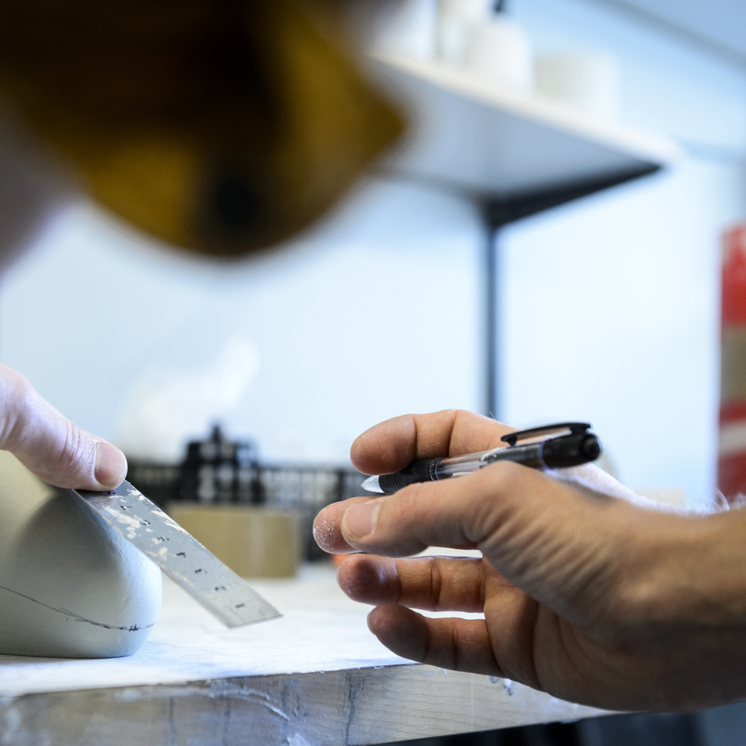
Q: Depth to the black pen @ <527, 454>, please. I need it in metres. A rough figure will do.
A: 0.57m
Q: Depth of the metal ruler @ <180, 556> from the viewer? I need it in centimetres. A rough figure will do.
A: 62cm
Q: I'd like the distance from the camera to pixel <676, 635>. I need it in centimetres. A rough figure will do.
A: 55cm
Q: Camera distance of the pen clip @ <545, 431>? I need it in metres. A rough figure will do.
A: 0.58m
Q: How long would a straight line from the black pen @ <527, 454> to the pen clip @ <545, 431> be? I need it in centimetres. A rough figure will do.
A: 2cm
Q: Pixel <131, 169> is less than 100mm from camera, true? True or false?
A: false
